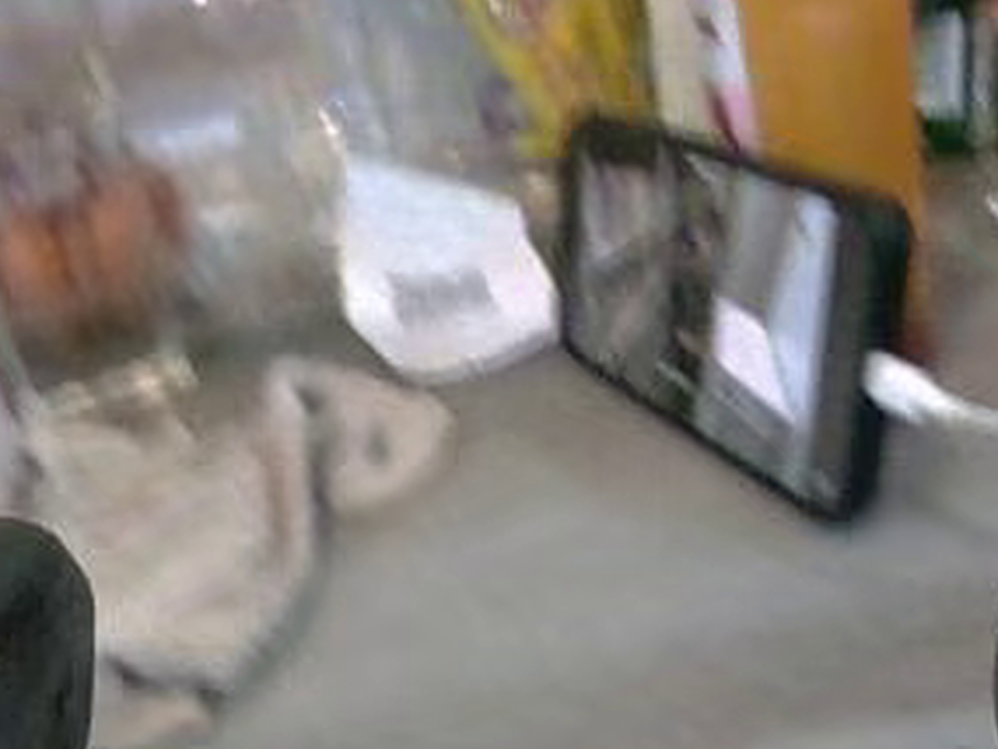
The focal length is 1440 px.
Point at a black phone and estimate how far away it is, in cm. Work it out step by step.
Pixel: (726, 278)
Opposite edges: (686, 431), (770, 164)
Span in the image = √((770 - 686)² + (431 - 164)²) = 280 px
True span ≈ 7.4 cm
Depth = focal length × true span / span in the image = 1440 × 7.4 / 280 = 38.1 cm
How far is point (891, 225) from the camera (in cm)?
31.2
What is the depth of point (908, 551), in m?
0.315
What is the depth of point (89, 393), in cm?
46.3
